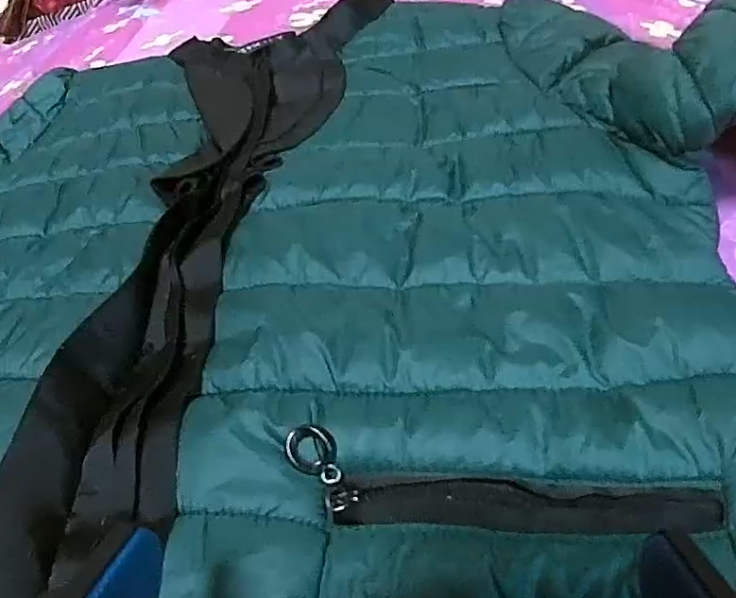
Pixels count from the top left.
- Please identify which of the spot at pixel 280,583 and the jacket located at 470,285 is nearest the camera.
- The spot at pixel 280,583 is nearer the lens.
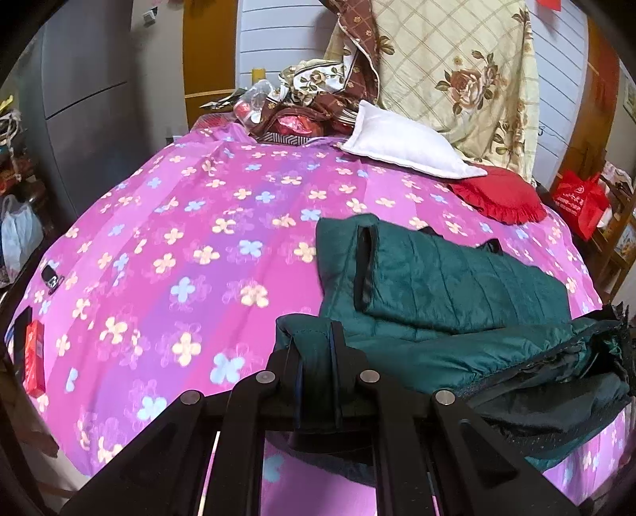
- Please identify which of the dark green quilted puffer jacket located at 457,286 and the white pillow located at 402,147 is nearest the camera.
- The dark green quilted puffer jacket is nearer the lens.
